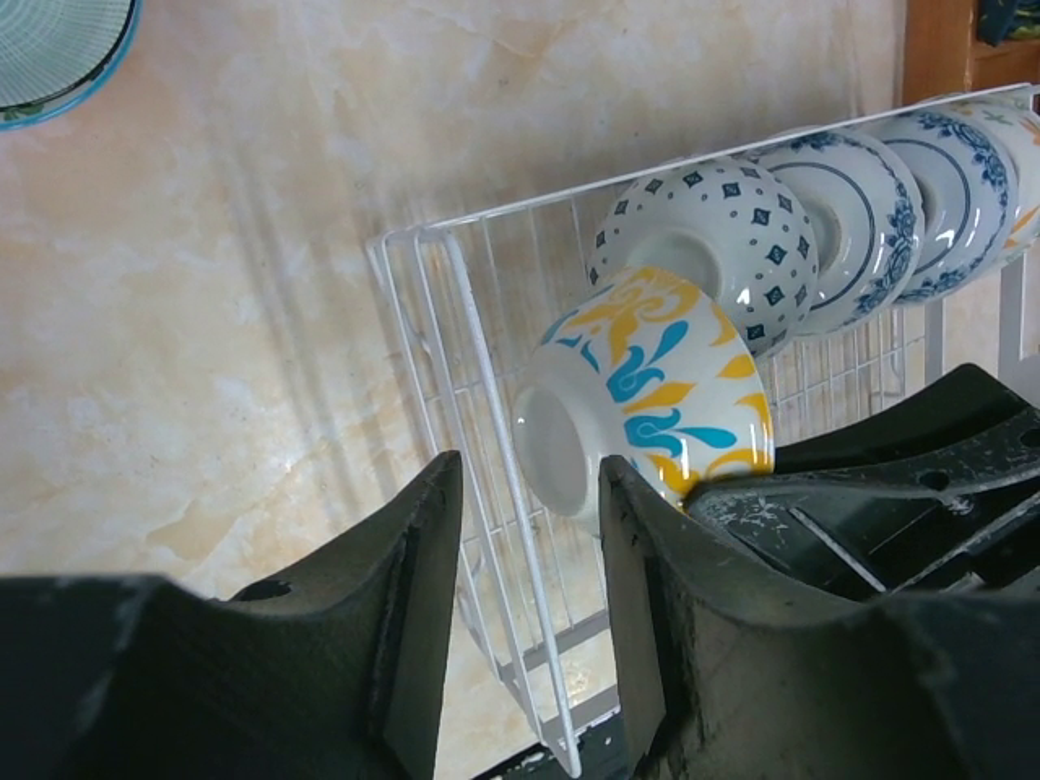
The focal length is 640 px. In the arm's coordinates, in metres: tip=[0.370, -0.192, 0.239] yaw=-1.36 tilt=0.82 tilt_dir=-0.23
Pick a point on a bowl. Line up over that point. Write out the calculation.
Bowl: pixel (717, 223)
Spot straight below the gripper: (368, 371)
Offset right in the picture ~ 0.134 m
Offset up in the picture ~ 0.073 m
Picture right, in the arm's axes = (cos(yaw), sin(yaw)) = (cos(-1.36), sin(-1.36)) = (0.209, -0.978)
Picture up, in the arm's axes = (-sin(yaw), cos(yaw)) = (0.978, 0.209)
Move = offset right * picture right + offset up * picture up = 0.134 * (0.209, -0.978) + 0.073 * (0.978, 0.209) = (0.099, -0.116) m
Target = tip + move = (0.370, -0.192) + (0.099, -0.116) = (0.469, -0.308) m
Length of the move = sqrt(0.099**2 + (-0.116)**2) = 0.153 m
Lined up before the move (within 0.02 m)? 0.153 >= 0.02, so no
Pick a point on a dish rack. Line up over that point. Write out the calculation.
Dish rack: pixel (489, 264)
Spot straight below the gripper: (368, 371)
Offset right in the picture ~ 0.071 m
Offset up in the picture ~ 0.059 m
Picture right, in the arm's axes = (cos(yaw), sin(yaw)) = (cos(-1.36), sin(-1.36)) = (0.209, -0.978)
Picture up, in the arm's axes = (-sin(yaw), cos(yaw)) = (0.978, 0.209)
Move = offset right * picture right + offset up * picture up = 0.071 * (0.209, -0.978) + 0.059 * (0.978, 0.209) = (0.073, -0.057) m
Target = tip + move = (0.370, -0.192) + (0.073, -0.057) = (0.443, -0.249) m
Length of the move = sqrt(0.073**2 + (-0.057)**2) = 0.093 m
Lined up before the move (within 0.02 m)? 0.093 >= 0.02, so no
